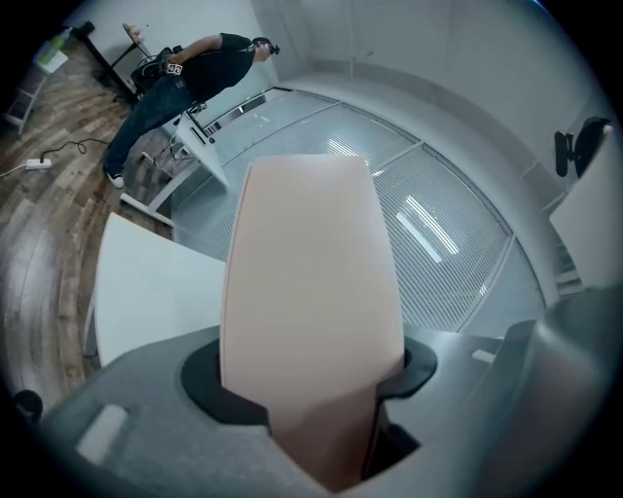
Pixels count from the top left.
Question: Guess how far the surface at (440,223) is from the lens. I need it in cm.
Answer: Depth: 75.0 cm.

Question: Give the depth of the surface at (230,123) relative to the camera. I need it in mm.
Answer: Roughly 1667 mm from the viewpoint.

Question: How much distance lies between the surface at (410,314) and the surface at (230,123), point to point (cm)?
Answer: approx 301.1 cm

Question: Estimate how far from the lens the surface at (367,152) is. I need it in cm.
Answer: About 101.9 cm from the camera.

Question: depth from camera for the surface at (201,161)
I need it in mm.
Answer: It's 825 mm away.

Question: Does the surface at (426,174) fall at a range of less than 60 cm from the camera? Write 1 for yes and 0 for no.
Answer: 0

